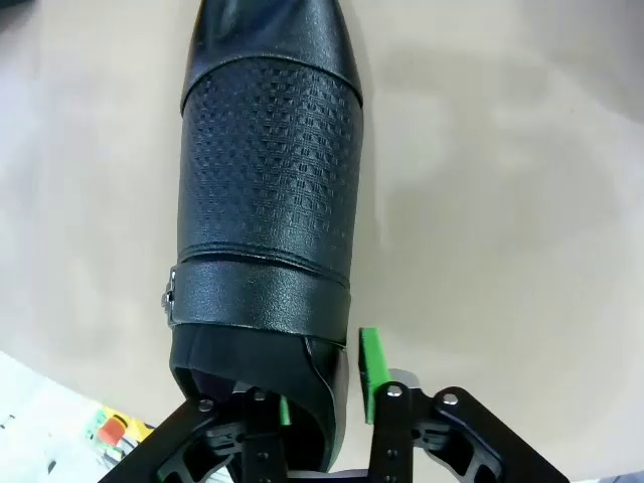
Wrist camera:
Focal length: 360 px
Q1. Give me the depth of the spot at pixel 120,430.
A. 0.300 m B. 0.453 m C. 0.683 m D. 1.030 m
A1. B. 0.453 m

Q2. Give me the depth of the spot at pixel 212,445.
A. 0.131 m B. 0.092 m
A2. B. 0.092 m

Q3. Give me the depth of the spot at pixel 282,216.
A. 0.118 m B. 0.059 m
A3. A. 0.118 m

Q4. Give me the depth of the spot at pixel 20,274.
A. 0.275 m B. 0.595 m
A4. A. 0.275 m

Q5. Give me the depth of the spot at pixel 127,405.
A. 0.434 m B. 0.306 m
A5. B. 0.306 m

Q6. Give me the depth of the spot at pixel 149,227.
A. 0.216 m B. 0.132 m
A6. A. 0.216 m

